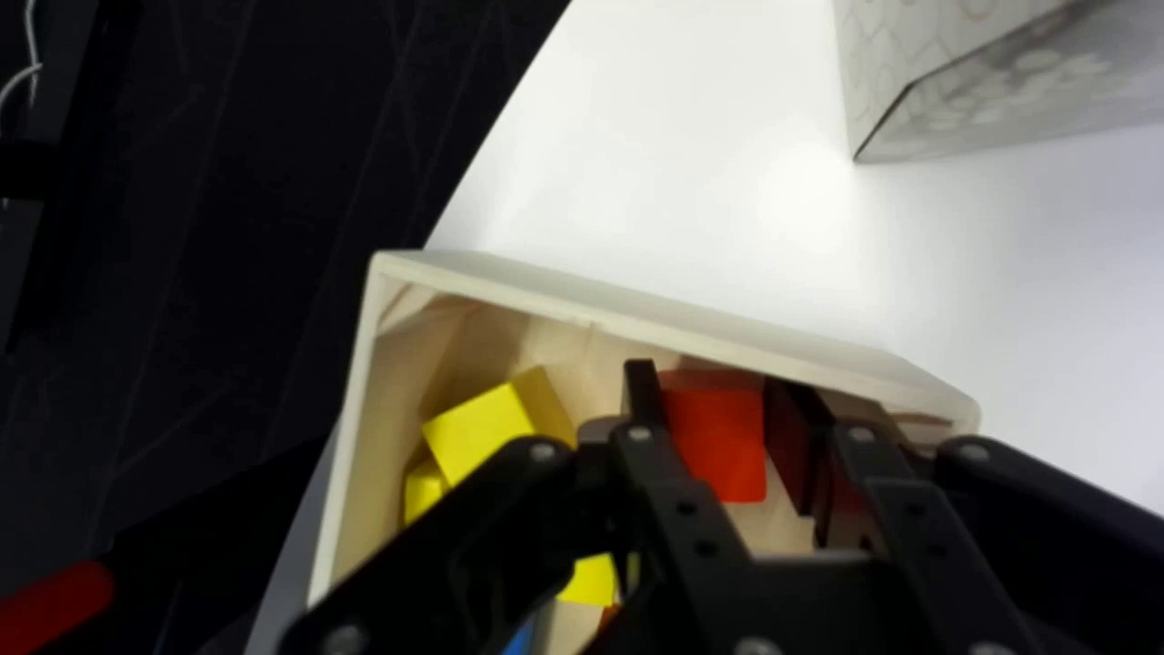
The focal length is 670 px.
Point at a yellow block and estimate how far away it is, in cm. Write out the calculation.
Position in the image: (515, 410)
Endpoints: (438, 464), (559, 404)
Apparent size = √((559 - 438)² + (464 - 404)²) = 135 px
Physical size ≈ 3.8 cm
Depth = focal length × physical size / apparent size = 670 × 3.8 / 135 = 18.9 cm
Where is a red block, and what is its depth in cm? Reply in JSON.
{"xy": [713, 415], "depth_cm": 16.5}
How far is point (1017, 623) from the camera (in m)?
0.073
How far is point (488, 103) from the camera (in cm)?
100.1
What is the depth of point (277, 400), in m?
1.116
